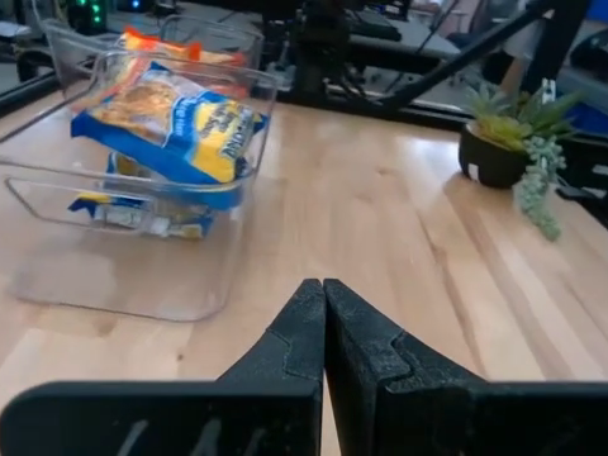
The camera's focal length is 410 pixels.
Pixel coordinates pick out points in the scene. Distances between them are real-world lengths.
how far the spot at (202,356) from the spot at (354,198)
25.7 cm.

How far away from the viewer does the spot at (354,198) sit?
44.4 cm.

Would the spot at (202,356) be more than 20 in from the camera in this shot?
No.

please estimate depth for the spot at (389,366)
6.3 cm.

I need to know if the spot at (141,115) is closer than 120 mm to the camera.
No.

